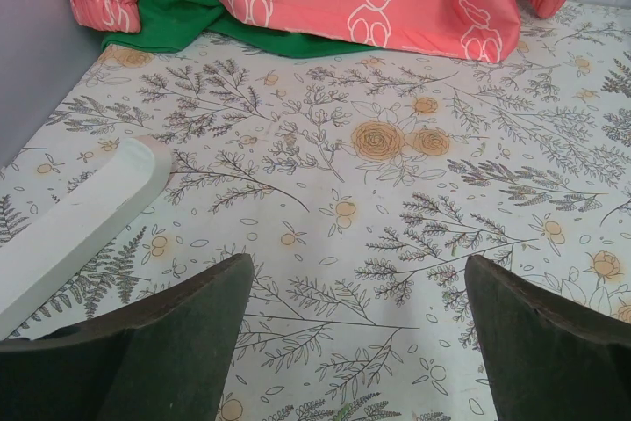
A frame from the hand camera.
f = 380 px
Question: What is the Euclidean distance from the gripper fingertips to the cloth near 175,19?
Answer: 31.6 cm

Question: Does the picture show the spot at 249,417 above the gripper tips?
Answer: no

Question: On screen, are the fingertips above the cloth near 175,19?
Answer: no

